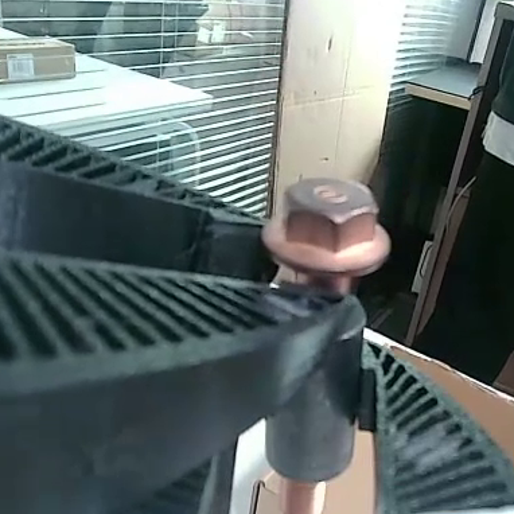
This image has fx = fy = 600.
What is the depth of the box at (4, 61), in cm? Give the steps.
True size ≈ 4.7 cm
Endpoints: (4, 40), (5, 81)
Apparent size = √((5 − 4)² + (81 − 40)²) = 41 px
Distance = focal length × true size / apparent size = 600 × 4.7 / 41 = 68.8 cm
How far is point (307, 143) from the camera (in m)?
1.17
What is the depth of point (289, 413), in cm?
12.4
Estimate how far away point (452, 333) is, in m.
0.98
